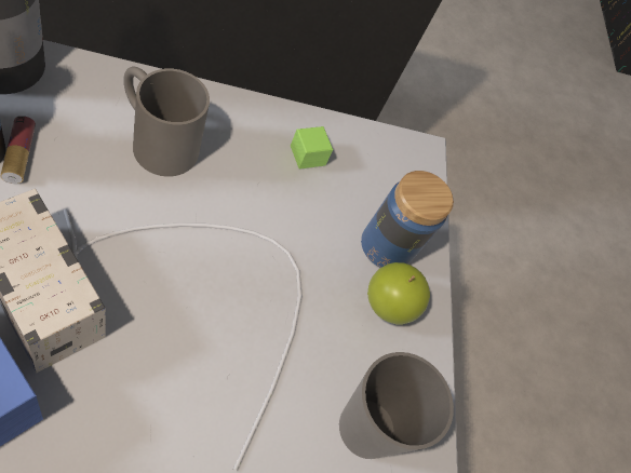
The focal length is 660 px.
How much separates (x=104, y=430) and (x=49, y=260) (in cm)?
15.0

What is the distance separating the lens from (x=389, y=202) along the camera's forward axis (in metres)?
0.638

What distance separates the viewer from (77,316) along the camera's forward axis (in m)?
0.521

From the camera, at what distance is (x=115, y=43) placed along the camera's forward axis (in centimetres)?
111.6

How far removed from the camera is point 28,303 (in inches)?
20.29

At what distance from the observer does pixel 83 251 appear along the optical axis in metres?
0.623

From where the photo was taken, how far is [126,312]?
0.606m

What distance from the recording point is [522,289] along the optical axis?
168.6 centimetres

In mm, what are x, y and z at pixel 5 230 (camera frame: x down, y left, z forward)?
(-5, 259, 539)

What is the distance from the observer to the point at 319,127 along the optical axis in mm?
735

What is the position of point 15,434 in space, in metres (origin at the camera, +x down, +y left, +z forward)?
(0.160, 0.242, 0.525)

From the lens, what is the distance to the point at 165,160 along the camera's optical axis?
2.178 ft

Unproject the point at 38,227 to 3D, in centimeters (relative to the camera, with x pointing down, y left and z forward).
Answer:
(-0.8, 23.5, 54.8)
